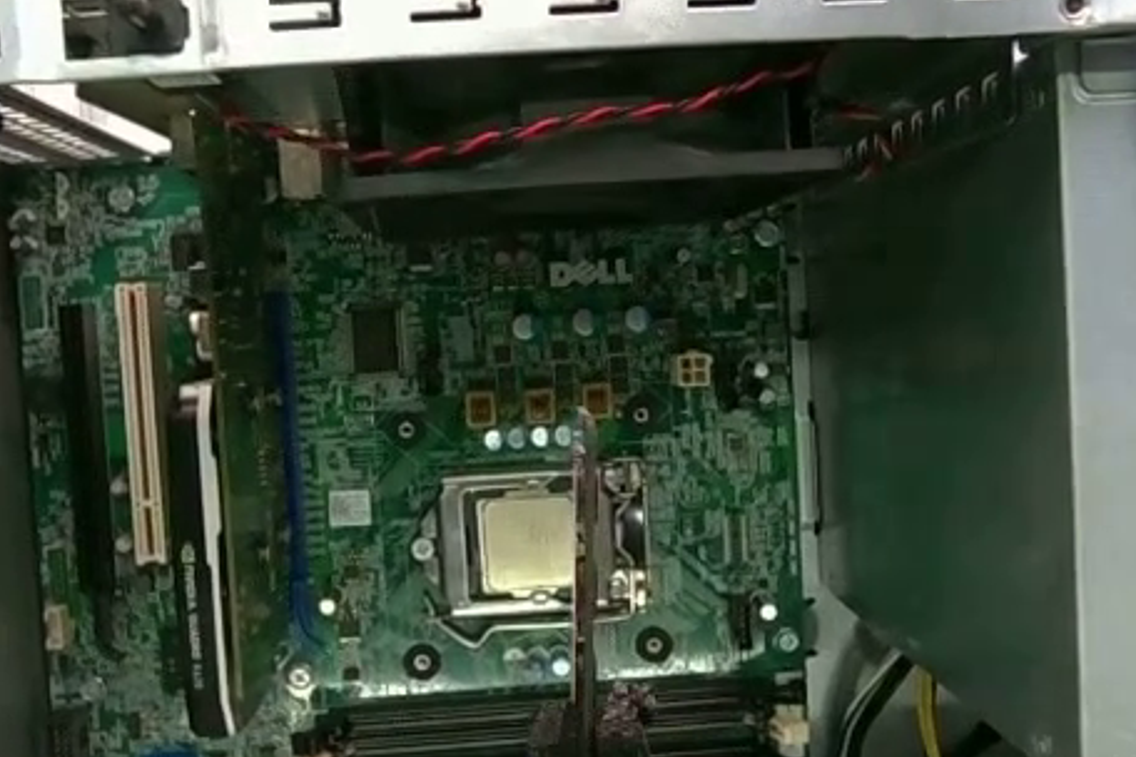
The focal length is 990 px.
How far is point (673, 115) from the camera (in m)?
0.171
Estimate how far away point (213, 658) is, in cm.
24.5
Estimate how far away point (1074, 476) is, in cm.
17.8
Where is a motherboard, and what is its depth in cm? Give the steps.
Pixel: (305, 419)
Opposite edges: (37, 523), (796, 487)
Apparent span = √((796 - 37)² + (523 - 487)²) = 760 px
Physical span ≈ 24.3 cm
Distance = focal length · physical span / apparent span = 990 · 24.3 / 760 = 31.7 cm
